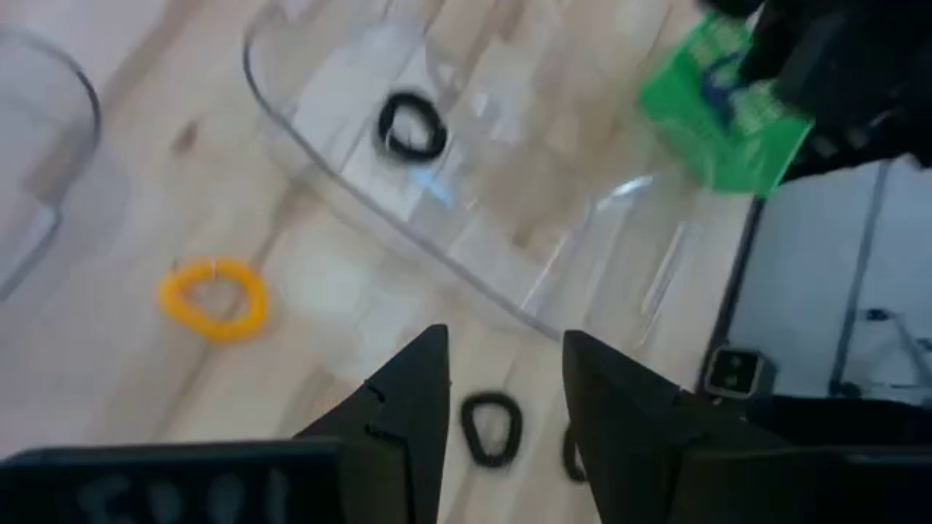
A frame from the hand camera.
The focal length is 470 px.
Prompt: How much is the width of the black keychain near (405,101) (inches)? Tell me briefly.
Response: Side to side, the width of the black keychain near (405,101) is about 1.9in.

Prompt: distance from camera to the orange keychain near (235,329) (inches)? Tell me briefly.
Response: The z-distance from the camera to the orange keychain near (235,329) is 10.8in.

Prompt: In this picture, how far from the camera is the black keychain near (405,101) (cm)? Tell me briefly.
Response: The black keychain near (405,101) is at a depth of 32.7cm.

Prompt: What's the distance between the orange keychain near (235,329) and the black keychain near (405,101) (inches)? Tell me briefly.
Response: The orange keychain near (235,329) and the black keychain near (405,101) are 7.3in apart.

